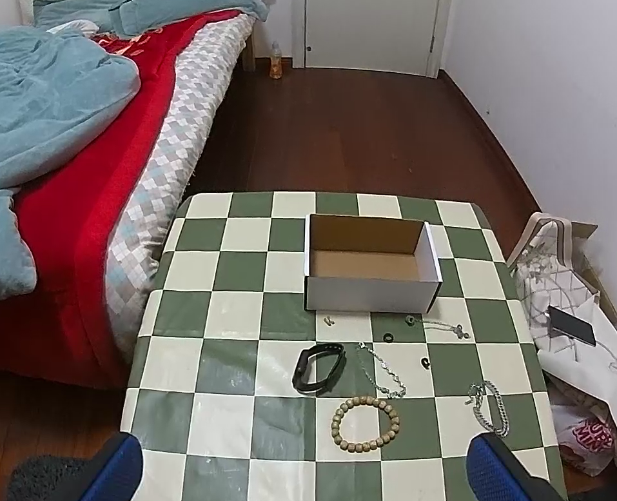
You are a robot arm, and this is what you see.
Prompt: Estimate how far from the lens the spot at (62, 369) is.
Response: 66.7 centimeters

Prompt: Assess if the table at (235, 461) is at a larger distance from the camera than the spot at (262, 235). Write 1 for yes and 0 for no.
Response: 0

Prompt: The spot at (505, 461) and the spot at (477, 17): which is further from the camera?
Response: The spot at (477, 17)

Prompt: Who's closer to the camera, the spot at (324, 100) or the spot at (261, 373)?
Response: The spot at (261, 373)

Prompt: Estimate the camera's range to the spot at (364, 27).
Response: 220.1 centimeters

